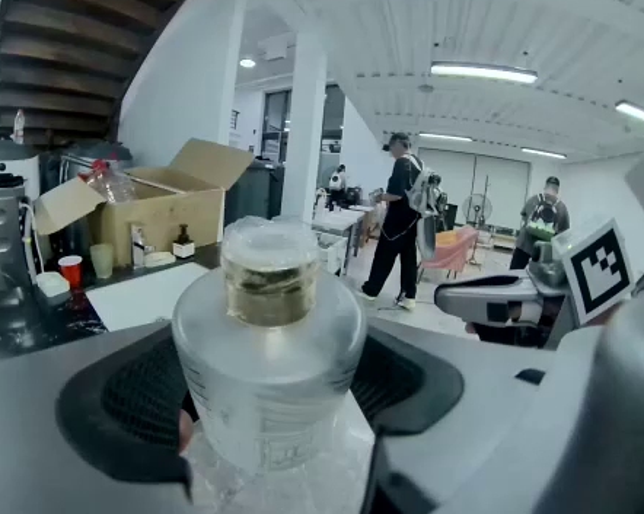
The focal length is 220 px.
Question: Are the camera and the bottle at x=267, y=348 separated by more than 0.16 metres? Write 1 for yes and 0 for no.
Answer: 0

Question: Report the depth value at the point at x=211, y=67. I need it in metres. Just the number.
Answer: 0.94

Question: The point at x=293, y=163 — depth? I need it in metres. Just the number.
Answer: 1.85

